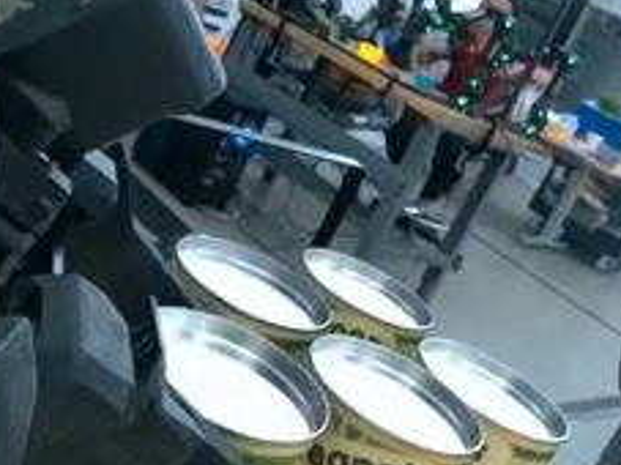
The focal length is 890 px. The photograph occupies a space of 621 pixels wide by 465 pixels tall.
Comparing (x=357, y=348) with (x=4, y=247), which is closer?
(x=4, y=247)

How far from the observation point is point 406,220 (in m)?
3.924

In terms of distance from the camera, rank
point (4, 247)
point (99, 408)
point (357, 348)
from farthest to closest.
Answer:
point (357, 348), point (4, 247), point (99, 408)

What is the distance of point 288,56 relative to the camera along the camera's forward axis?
145.82 inches

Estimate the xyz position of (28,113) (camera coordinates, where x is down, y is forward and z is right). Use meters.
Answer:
(-0.029, 0.210, -0.068)

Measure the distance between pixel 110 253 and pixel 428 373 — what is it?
135 mm

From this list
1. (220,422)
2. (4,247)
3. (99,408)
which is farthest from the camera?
(220,422)

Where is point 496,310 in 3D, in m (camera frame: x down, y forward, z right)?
(0.376, 4.313, 0.890)

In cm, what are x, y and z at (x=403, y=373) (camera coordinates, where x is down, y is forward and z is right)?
(5.3, 33.3, 3.4)

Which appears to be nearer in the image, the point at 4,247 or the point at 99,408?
the point at 99,408

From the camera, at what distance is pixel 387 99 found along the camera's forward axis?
3.411 metres

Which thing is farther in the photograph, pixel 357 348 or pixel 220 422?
pixel 357 348

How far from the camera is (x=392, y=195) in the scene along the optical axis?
335.0cm

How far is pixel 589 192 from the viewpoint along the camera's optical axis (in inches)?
199.77

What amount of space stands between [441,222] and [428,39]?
812 mm

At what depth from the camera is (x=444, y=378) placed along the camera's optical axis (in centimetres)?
34.8

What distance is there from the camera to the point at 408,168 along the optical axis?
3357 millimetres

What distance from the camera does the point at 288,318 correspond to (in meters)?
0.334

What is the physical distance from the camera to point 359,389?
1.019ft

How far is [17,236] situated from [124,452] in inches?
2.31

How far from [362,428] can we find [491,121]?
333.1 cm

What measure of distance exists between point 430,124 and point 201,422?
10.457ft

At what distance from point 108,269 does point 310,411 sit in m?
0.078
